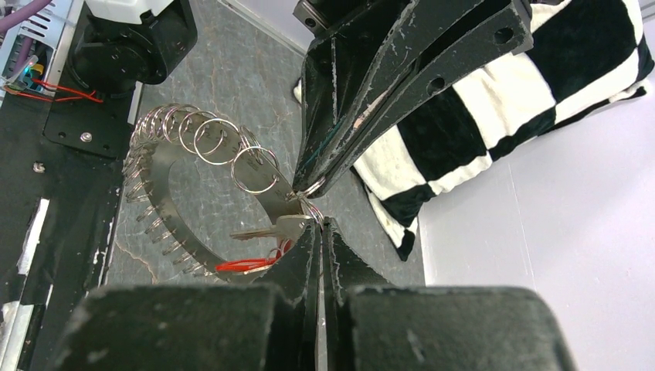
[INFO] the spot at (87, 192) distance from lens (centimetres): 35
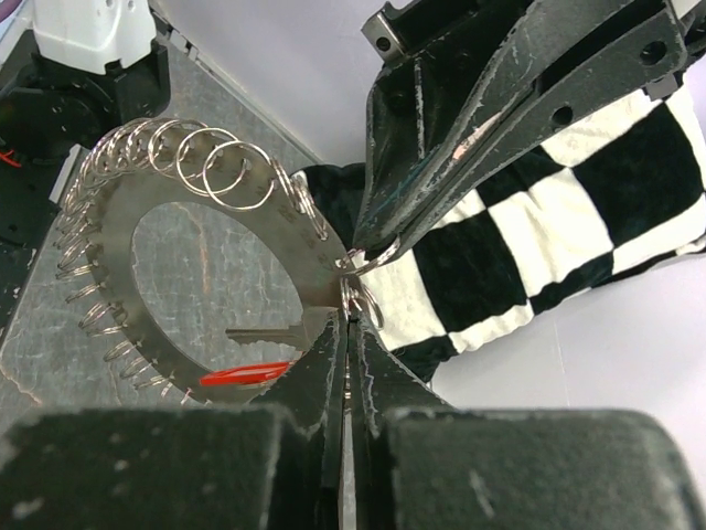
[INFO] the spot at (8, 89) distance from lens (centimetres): 35
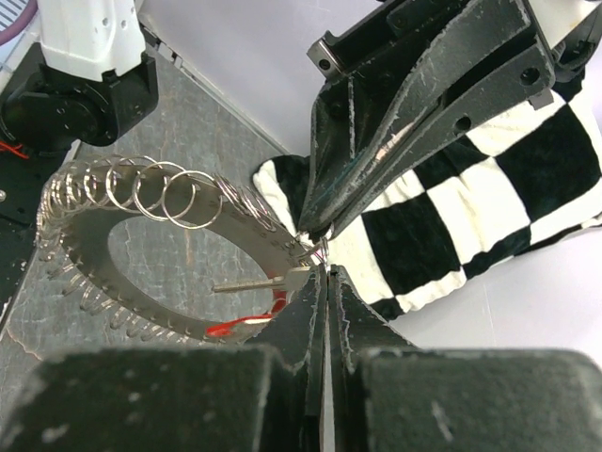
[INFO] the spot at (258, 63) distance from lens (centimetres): 71
